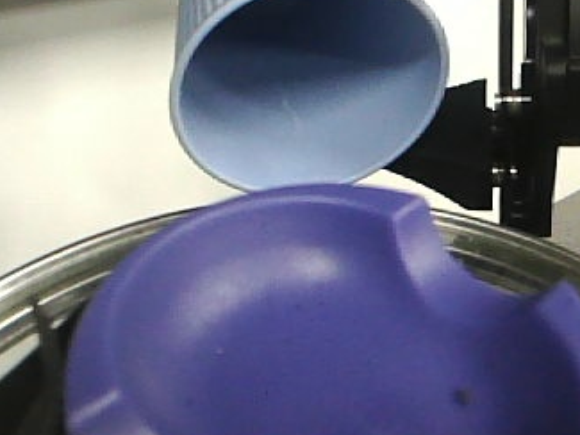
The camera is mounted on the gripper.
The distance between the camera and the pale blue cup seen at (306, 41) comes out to 12.6in.
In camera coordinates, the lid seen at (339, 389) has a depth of 4.4in.
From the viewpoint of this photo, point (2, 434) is 3.6in away.
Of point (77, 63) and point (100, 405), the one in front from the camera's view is point (100, 405).
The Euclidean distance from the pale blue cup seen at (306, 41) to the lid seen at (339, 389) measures 8.9in.
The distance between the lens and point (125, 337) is 4.2in.
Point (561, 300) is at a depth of 4.3in.
